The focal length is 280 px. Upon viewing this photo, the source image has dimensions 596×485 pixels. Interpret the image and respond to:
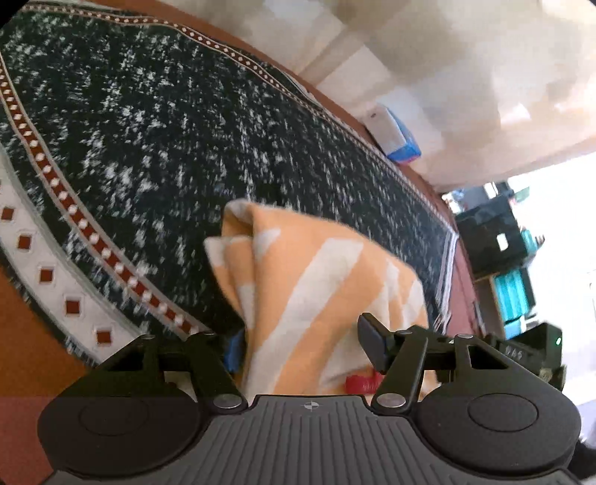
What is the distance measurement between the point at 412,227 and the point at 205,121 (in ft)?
1.23

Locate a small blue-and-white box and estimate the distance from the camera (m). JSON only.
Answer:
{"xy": [395, 134], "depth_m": 0.479}

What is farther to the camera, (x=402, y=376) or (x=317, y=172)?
(x=317, y=172)

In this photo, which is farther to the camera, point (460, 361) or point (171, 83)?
point (171, 83)

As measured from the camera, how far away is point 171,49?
0.584 feet

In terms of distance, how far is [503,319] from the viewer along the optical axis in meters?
1.52

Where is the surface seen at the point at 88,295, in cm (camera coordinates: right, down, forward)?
(-10.2, 2.0, 9.9)

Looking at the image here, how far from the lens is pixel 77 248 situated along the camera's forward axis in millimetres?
101

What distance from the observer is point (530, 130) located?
510 millimetres

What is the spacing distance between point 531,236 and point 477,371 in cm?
215.5

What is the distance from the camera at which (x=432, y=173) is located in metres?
0.73

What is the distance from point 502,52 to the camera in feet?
1.07

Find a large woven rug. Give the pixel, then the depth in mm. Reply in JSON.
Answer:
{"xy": [194, 123], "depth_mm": 183}

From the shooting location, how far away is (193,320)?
137mm

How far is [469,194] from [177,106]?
2.12 meters

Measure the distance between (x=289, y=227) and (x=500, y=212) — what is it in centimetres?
198.6

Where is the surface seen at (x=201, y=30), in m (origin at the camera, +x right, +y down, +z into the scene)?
(-0.134, -0.279, 0.248)

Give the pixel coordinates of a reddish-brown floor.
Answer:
(22,336)

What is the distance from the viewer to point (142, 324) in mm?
116
